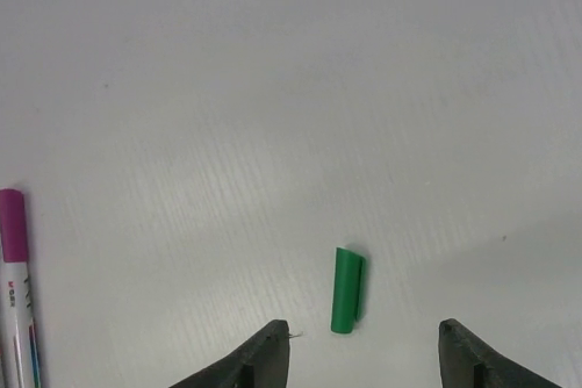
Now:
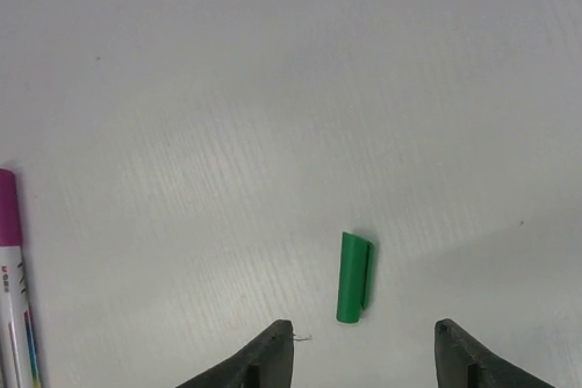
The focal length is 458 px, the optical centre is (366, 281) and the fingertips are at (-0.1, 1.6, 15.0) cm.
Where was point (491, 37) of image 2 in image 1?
[479, 64]
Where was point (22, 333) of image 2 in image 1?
[26, 347]
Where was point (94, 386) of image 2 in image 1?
out of view
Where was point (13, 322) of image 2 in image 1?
[18, 335]
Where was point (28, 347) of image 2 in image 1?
[31, 361]
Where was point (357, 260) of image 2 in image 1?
[351, 273]
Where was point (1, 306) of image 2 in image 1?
[6, 320]
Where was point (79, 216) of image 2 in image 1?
[84, 234]
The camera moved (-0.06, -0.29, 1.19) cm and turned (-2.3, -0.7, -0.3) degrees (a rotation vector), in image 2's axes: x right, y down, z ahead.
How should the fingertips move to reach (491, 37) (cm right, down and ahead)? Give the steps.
Same point in image 1: (479, 64)
Lens distortion: small
Corrected for the turn = (479, 64) rotated by (2.3, 0.7, 0.3) degrees = (489, 41)
Disparity in y = 41 − 37 = 4 px, too small to triangulate
Depth ≈ 19.1 cm
Right of the camera ≈ 5.3 cm
Down from the camera ≈ -10.3 cm
From the fingertips = (right, down, depth) − fingertips = (5.3, -10.3, 19.1) − (-0.1, 1.6, 15.0) = (5.4, -11.9, 4.1) cm
Would closing now pinch that exact spot? no
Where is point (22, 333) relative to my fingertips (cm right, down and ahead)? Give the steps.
Same point in image 1: (26, 347)
Lens distortion: small
Corrected for the turn = (26, 347) rotated by (2.3, 0.7, 0.3) degrees = (36, 326)
Disparity in x = 36 − 22 = 14 px
Pixels from centre = 36 − 366 = -330 px
Depth = (focal length × move right − pixels from centre × move ahead) ÷ disparity = (458 × (-0.06) − (-330) × 1.19) ÷ 14 = (-27.48 − (-392.7)) ÷ 14 = 365.22 ÷ 14 = 26.1 cm
Right of the camera ≈ -19.9 cm
Down from the camera ≈ 3.0 cm
From the fingertips = (right, down, depth) − fingertips = (-19.9, 3.0, 26.1) − (-0.1, 1.6, 15.0) = (-19.8, 1.4, 11.1) cm
Would closing now pinch that exact spot? no
